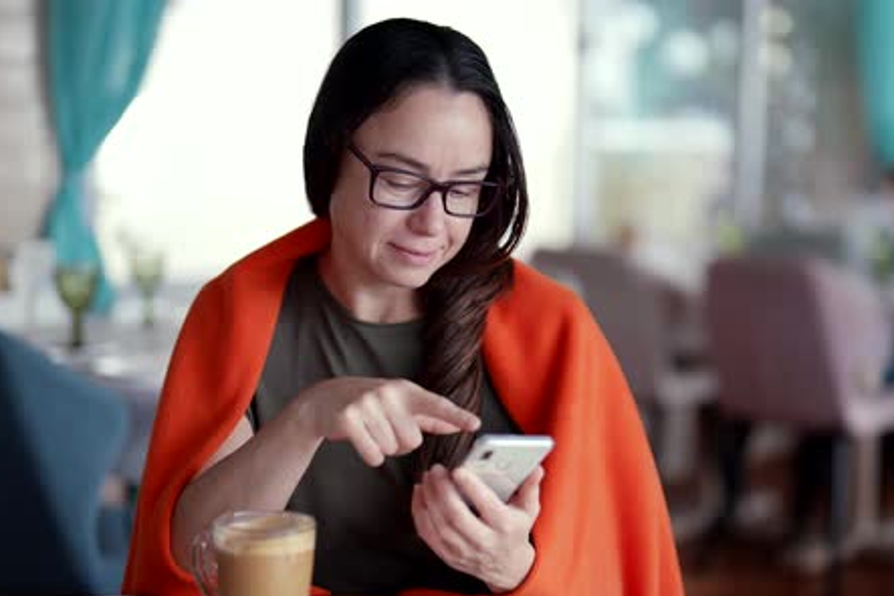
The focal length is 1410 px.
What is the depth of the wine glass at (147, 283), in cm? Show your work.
Edge pixels: (151, 251), (145, 328)
Physical size ≈ 16.7 cm
Size in pixels = √((151 - 145)² + (328 - 251)²) = 77 px
Distance from the camera = focal length · physical size / size in pixels = 1410 · 16.7 / 77 = 305.8 cm
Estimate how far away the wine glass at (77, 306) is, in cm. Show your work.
Edge pixels: (87, 265), (73, 351)
Physical size ≈ 17.5 cm
Size in pixels = √((87 - 73)² + (351 - 265)²) = 87 px
Distance from the camera = focal length · physical size / size in pixels = 1410 · 17.5 / 87 = 283.6 cm
